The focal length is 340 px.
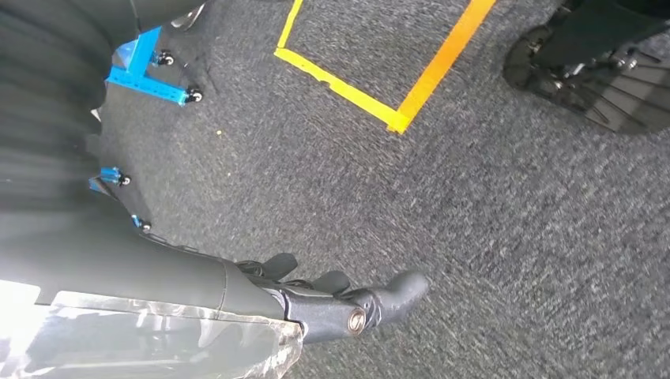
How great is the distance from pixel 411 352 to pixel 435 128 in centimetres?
42.5

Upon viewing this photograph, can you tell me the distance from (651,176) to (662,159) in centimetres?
2.4

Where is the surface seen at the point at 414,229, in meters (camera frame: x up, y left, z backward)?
(-0.068, -0.154, -0.653)

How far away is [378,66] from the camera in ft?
2.46

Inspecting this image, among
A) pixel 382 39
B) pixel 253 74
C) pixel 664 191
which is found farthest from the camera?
pixel 253 74

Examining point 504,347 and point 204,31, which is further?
point 204,31

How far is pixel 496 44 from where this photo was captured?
1.934 feet

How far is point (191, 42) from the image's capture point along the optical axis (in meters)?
1.37

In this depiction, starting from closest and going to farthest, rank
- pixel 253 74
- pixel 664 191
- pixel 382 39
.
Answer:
1. pixel 664 191
2. pixel 382 39
3. pixel 253 74

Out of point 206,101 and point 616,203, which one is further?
point 206,101

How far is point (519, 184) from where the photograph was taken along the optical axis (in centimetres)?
54.4

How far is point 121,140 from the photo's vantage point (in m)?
1.83

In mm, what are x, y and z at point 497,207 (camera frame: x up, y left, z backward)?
(-22, -271, -562)

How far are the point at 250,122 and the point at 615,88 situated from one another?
34.12 inches

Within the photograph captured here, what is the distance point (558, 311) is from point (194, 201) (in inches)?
44.07

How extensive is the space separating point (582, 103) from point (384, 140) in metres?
0.34

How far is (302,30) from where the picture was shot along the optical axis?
36.58 inches

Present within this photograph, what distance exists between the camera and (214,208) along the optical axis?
1.13m

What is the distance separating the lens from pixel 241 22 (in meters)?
1.14

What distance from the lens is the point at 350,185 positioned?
0.77 meters

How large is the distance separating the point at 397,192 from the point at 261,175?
0.45 meters

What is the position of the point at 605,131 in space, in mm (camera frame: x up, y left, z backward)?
(90, -389, -482)
